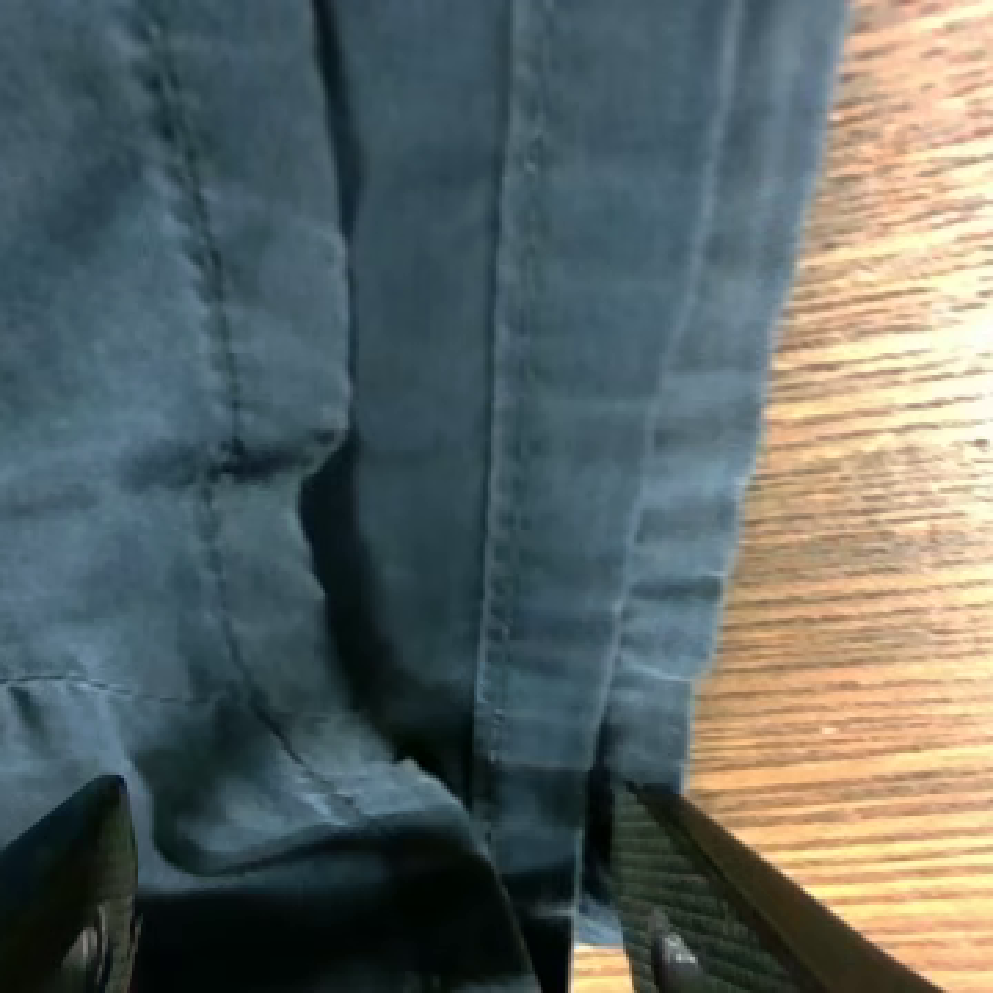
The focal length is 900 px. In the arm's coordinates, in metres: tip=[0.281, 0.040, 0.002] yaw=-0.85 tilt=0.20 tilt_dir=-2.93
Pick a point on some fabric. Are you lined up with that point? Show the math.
Fabric: at (142, 348)
Spot straight below the gripper: (395, 792)
Gap right in the image: about -0.022 m
Gap up in the image: about 0.050 m
Image right, in the arm's axes = (cos(yaw), sin(yaw)) = (cos(-0.85), sin(-0.85)) = (0.660, -0.751)
Image up, in the arm's axes = (-sin(yaw), cos(yaw)) = (0.751, 0.660)
Move = gap right * image right + gap up * image up = -0.022 * (0.660, -0.751) + 0.050 * (0.751, 0.660) = (0.023, 0.050) m
Target = tip + move = (0.281, 0.040) + (0.023, 0.050) = (0.304, 0.090) m
Distance to move = sqrt(0.023^2 + 0.050^2) = 0.055 m
Lined up (within 0.02 m)? 0.055 >= 0.02, so no
